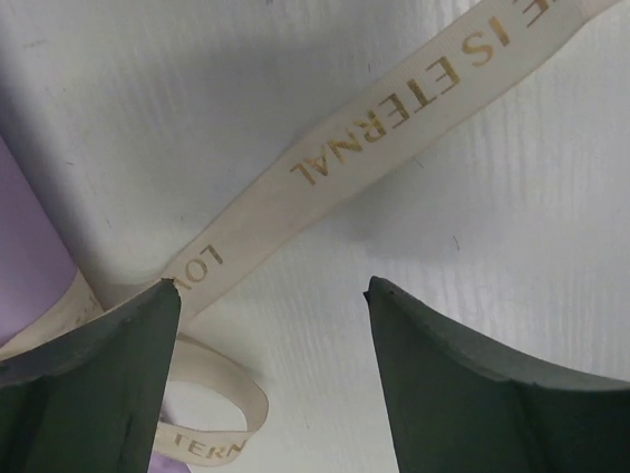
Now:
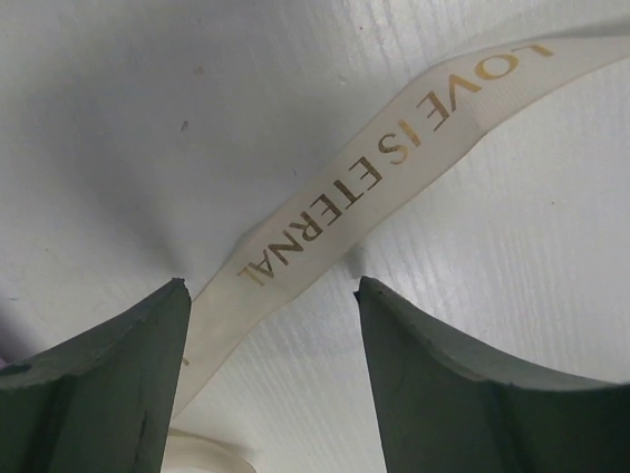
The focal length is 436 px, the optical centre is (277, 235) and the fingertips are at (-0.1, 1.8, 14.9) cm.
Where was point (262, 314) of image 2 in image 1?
[307, 217]
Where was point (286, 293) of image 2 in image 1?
[336, 195]
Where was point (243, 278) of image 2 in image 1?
[295, 174]
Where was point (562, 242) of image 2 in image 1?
out of view
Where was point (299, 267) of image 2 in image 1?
[355, 168]
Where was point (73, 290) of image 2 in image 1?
[127, 163]
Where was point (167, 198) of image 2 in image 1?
[238, 74]
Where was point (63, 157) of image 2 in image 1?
[146, 16]
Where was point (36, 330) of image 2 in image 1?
[85, 201]
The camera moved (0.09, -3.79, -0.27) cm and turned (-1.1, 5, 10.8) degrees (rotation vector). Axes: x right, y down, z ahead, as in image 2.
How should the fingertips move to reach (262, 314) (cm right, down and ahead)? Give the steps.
Same point in image 1: (307, 217)
Lens distortion: small
Corrected for the turn = (307, 217) rotated by (1.1, -5, -10.8) degrees = (264, 207)
Disparity in y = 207 − 314 = -107 px
Pixels from centre = 207 − 235 = -28 px
Depth = (focal length × move down − pixels from centre × move ahead) ÷ disparity = (436 × (-3.79) − (-28) × (-0.27)) ÷ (-107) = (-1652.44 − 7.56) ÷ (-107) = -1660 ÷ (-107) = 15.5 cm
Right of the camera = (x − centre x) × depth ÷ focal length = (262 − 277) × 15.5 ÷ 436 = -0.5 cm
Down from the camera = (y − centre y) × depth ÷ focal length = (314 − 235) × 15.5 ÷ 436 = 2.8 cm
Offset = (right, down, depth) − fingertips = (-0.5, 2.8, 15.5) − (-0.1, 1.8, 14.9) = (-0.4, 1.0, 0.6) cm
Would closing now pinch that exact spot? maybe
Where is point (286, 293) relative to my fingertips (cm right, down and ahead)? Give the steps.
Same point in image 1: (336, 195)
Lens distortion: small
Corrected for the turn = (336, 195) rotated by (1.1, -5, -10.8) degrees = (289, 180)
Disparity in y = 180 − 293 = -113 px
Pixels from centre = 180 − 235 = -55 px
Depth = (focal length × move down − pixels from centre × move ahead) ÷ disparity = (436 × (-3.79) − (-55) × (-0.27)) ÷ (-113) = (-1652.44 − 14.85) ÷ (-113) = -1667.29 ÷ (-113) = 14.8 cm
Right of the camera = (x − centre x) × depth ÷ focal length = (286 − 277) × 14.8 ÷ 436 = 0.3 cm
Down from the camera = (y − centre y) × depth ÷ focal length = (293 − 235) × 14.8 ÷ 436 = 2.0 cm
Offset = (right, down, depth) − fingertips = (0.3, 2.0, 14.8) − (-0.1, 1.8, 14.9) = (0.4, 0.2, -0.1) cm
Would closing now pinch that exact spot? yes
